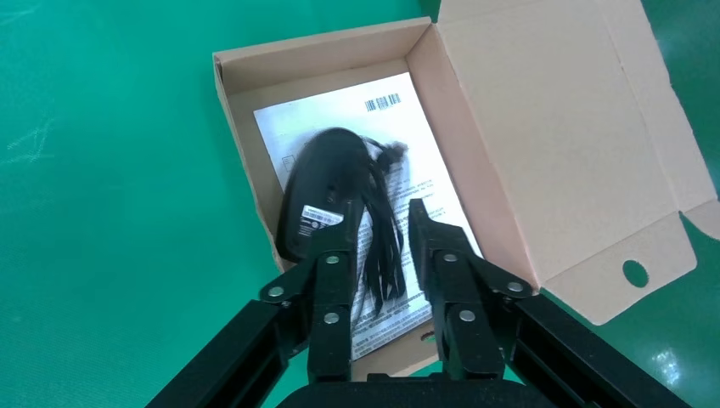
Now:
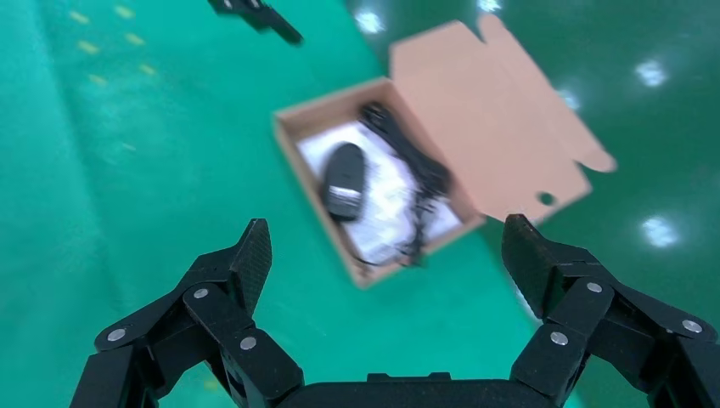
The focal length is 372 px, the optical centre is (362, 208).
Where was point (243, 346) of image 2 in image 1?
on the gripper
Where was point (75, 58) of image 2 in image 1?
out of view
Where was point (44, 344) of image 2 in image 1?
out of view
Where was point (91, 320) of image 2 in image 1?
out of view
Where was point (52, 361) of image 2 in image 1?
out of view
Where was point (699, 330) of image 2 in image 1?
on the gripper
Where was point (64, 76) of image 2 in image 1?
out of view
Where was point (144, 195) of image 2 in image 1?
out of view
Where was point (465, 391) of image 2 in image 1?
on the gripper
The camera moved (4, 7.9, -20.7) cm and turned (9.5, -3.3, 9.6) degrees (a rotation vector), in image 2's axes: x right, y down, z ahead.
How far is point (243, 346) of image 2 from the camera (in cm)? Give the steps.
In image 1: it moves with the camera, so can't triangulate
Estimated depth ≈ 8.1 cm
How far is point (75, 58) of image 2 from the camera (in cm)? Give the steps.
In image 1: out of view, so can't triangulate
Estimated depth ≈ 48.4 cm
